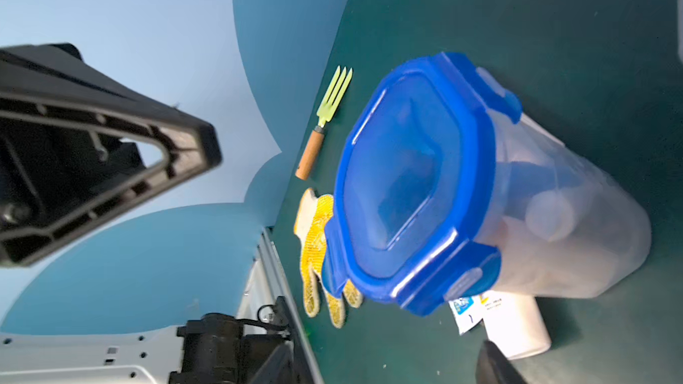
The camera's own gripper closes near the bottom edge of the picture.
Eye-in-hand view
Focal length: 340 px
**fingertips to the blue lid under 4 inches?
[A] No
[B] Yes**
B

